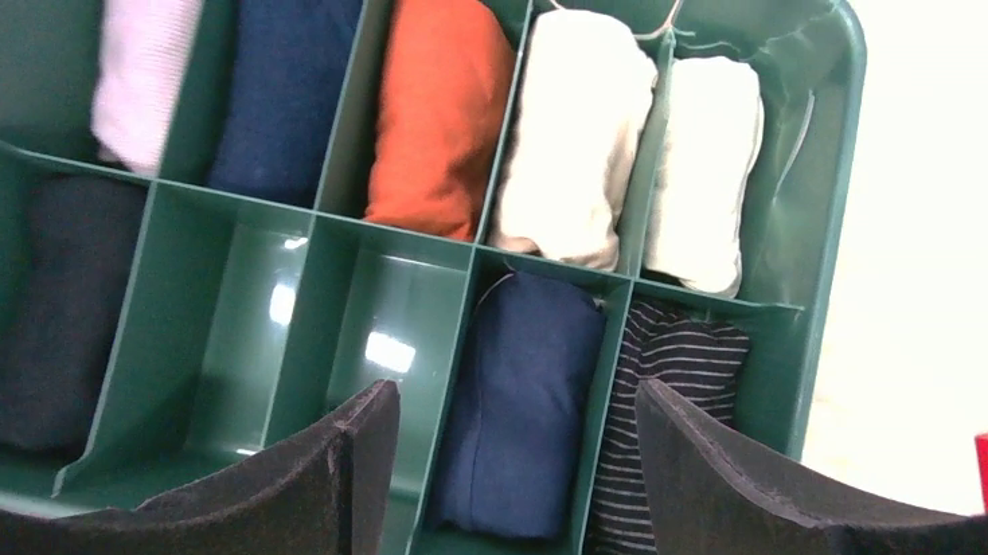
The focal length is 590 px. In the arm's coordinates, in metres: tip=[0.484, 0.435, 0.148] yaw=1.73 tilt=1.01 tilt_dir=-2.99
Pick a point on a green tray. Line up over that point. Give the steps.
Green tray: pixel (293, 316)
Where the gripper would land: (515, 394)
Offset right in the image ≈ -0.081 m
Offset up in the image ≈ 0.027 m
Image right, in the arm's axes = (cos(yaw), sin(yaw)) = (cos(1.73), sin(1.73)) = (-0.159, 0.987)
Image up, in the arm's axes = (-sin(yaw), cos(yaw)) = (-0.987, -0.159)
Move = offset right · image right + offset up · image up = -0.081 · (-0.159, 0.987) + 0.027 · (-0.987, -0.159) = (-0.014, -0.084) m
Target = tip + move = (0.484, 0.435) + (-0.014, -0.084) = (0.470, 0.351) m
Length of the move = √((-0.014)² + (-0.084)²) = 0.085 m
Lined up already (within 0.02 m)? 0.085 ≥ 0.02, so no
